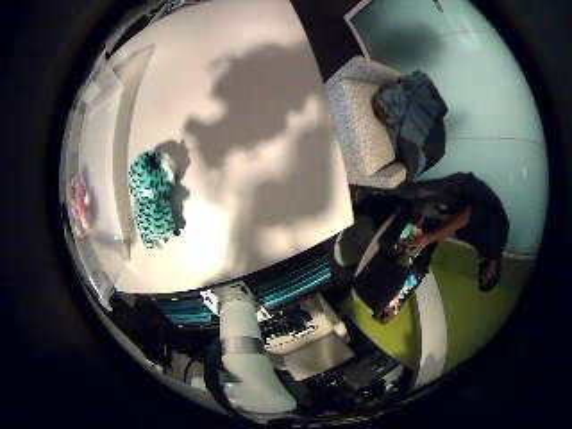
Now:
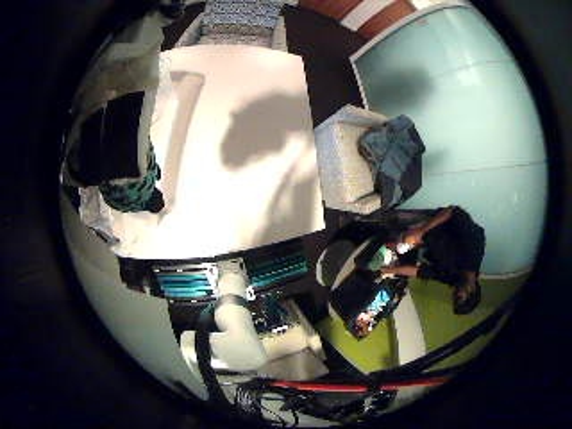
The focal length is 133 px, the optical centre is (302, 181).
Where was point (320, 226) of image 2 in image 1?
[345, 222]
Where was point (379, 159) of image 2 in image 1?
[399, 122]
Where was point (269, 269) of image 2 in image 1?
[283, 284]
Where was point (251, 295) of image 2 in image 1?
[264, 315]
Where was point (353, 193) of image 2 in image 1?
[373, 164]
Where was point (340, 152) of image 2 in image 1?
[354, 115]
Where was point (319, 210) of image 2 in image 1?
[345, 199]
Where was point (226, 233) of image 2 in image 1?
[209, 259]
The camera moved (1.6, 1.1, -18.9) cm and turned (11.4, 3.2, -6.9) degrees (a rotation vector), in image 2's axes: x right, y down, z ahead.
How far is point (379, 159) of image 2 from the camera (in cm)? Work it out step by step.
In image 1: (399, 122)
Lens distortion: too large to triangulate
Depth ≈ 112.5 cm
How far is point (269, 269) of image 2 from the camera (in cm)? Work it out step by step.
In image 1: (283, 284)
Lens distortion: too large to triangulate
Depth ≈ 43.7 cm
